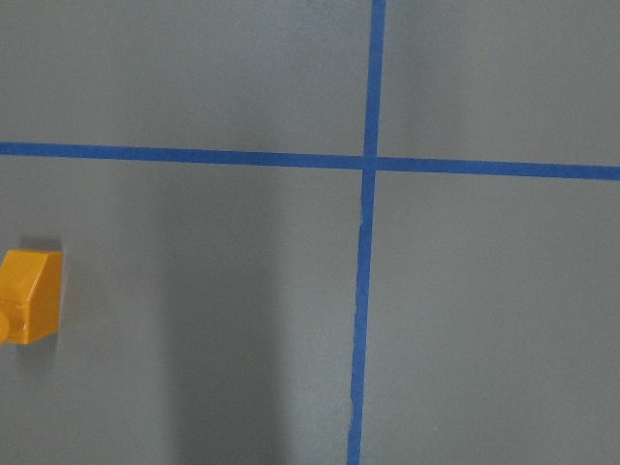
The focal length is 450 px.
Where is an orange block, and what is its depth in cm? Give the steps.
Location: (31, 273)
Endpoints: (30, 342), (31, 250)
Size in the image = √((31 − 30)² + (342 − 250)²) = 92 px
Physical size ≈ 6.6 cm
Distance from the camera = focal length × physical size / size in the image = 450 × 6.6 / 92 = 32.3 cm
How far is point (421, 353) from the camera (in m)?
0.340
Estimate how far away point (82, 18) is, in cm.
33.6
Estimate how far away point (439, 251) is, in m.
0.335
